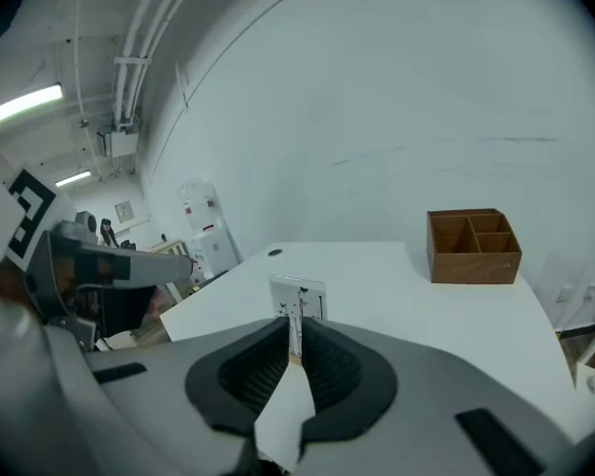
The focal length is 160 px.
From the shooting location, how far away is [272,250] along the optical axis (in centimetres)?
76.8

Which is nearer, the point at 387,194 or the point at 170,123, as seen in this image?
the point at 387,194

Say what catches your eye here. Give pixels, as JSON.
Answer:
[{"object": "lit strip light", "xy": [16, 110]}]

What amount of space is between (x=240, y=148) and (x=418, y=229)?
1.134 meters

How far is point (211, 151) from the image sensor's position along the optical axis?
117.0cm

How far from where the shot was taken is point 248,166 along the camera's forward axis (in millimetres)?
1014

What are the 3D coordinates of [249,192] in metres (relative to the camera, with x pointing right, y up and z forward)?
(-0.338, 0.325, 1.100)

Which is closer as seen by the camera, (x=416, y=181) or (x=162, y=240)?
(x=416, y=181)

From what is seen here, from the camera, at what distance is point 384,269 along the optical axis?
1.332 feet

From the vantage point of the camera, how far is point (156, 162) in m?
2.103

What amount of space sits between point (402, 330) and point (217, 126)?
59.83 inches

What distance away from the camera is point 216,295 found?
1.600ft

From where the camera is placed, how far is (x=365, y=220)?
734 mm

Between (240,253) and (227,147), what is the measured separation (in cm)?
92.9

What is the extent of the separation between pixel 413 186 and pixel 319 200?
442mm

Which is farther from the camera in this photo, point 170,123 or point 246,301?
point 170,123

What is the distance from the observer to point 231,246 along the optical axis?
1510 millimetres

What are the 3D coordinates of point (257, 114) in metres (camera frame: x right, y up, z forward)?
(-0.237, 0.737, 0.818)
